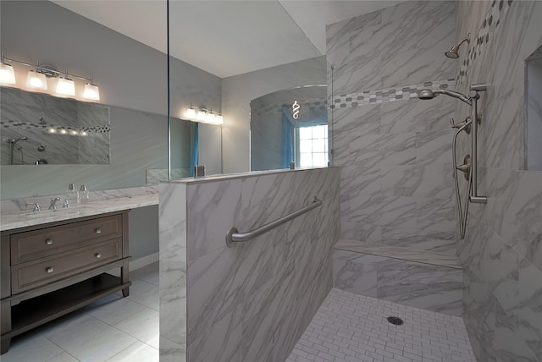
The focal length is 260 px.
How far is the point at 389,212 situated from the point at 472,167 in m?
1.12

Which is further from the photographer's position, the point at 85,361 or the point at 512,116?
the point at 85,361

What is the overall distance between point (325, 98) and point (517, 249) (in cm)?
198

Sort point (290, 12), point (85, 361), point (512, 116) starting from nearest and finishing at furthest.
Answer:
point (512, 116), point (85, 361), point (290, 12)

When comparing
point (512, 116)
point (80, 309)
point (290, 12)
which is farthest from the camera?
point (290, 12)

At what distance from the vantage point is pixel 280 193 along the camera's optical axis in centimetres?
145

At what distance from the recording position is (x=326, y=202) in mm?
2295

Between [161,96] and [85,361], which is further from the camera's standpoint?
[161,96]

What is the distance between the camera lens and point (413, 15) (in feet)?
7.86

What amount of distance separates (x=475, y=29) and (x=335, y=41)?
139 cm

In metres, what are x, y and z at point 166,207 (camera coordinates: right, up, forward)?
(-0.36, -0.09, 0.90)

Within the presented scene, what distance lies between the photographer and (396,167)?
98.6 inches

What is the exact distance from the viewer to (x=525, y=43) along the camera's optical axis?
3.02 ft

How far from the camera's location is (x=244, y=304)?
3.84 ft

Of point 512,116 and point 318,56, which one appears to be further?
point 318,56

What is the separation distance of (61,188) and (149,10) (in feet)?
5.93

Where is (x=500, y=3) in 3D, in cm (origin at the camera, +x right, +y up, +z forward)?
(102, 79, 116)

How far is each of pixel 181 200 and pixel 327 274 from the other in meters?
1.79

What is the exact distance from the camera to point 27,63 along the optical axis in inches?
84.3

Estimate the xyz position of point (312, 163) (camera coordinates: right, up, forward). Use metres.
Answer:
(0.35, 0.15, 2.22)

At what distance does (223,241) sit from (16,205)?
2.05m

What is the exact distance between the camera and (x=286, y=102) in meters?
1.98

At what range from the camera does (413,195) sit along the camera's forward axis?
2.45m
